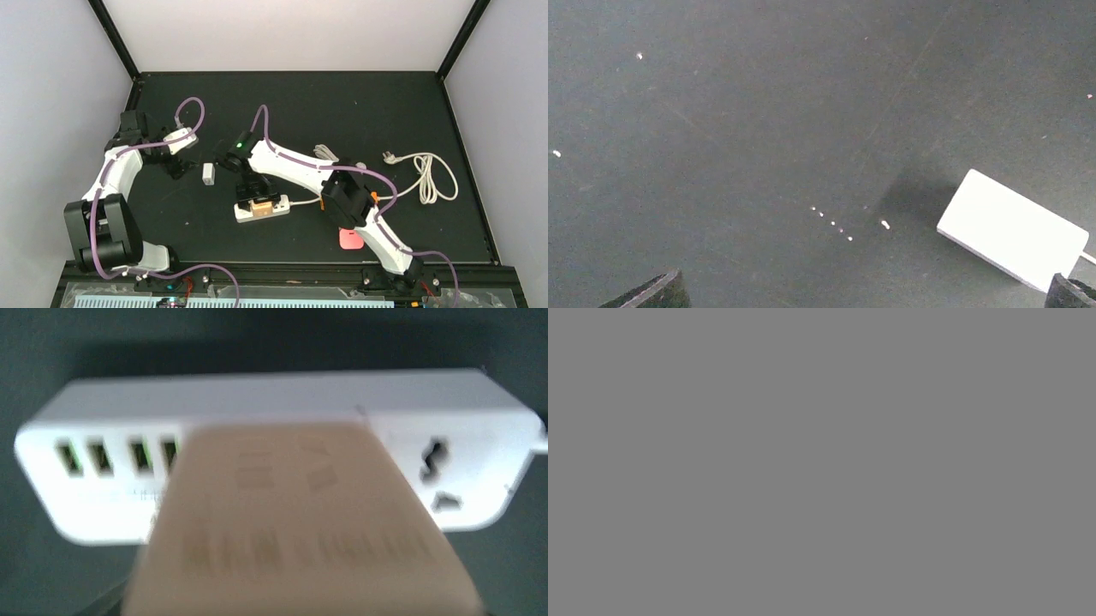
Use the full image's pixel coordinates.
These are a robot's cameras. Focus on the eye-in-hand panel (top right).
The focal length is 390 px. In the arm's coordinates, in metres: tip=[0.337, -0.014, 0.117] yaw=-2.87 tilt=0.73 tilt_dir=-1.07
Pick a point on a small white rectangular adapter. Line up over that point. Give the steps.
Small white rectangular adapter: at (1013, 229)
Going straight down, the gripper lands at: (913, 282)
Offset right in the image ≈ 0.044 m
Offset up in the image ≈ 0.022 m
Image right, in the arm's axes = (cos(yaw), sin(yaw)) = (cos(-2.87), sin(-2.87)) = (-0.963, -0.268)
Image up, in the arm's axes = (-sin(yaw), cos(yaw)) = (0.268, -0.963)
Move = offset right × image right + offset up × image up = 0.044 × (-0.963, -0.268) + 0.022 × (0.268, -0.963) = (-0.036, -0.033) m
New position = tip + move = (0.337, -0.014) + (-0.036, -0.033) = (0.301, -0.047) m
Length of the move = √((-0.036)² + (-0.033)²) = 0.049 m
Lined up to begin with (within 0.02 m)? 0.049 ≥ 0.02, so no
